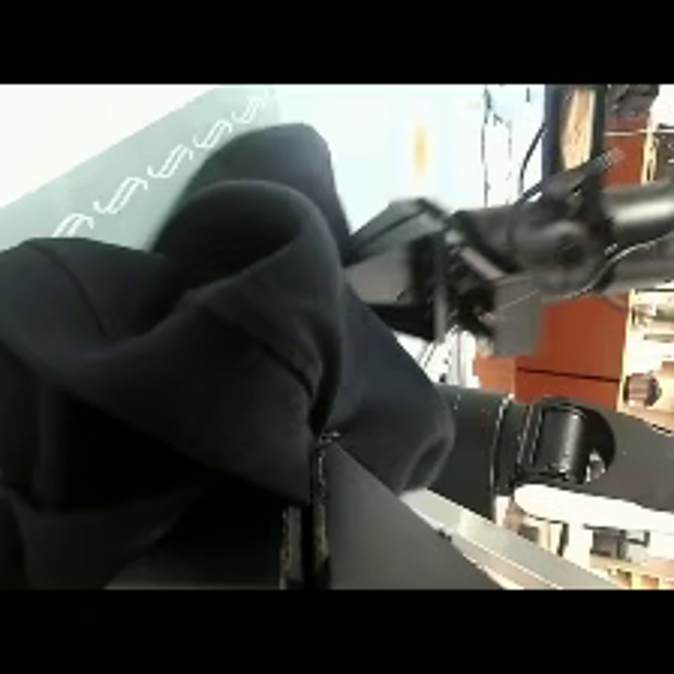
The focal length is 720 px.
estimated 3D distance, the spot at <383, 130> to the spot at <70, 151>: 31.5 centimetres
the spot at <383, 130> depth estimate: 52.5 centimetres
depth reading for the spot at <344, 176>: 47.2 centimetres
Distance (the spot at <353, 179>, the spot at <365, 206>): 3.0 centimetres
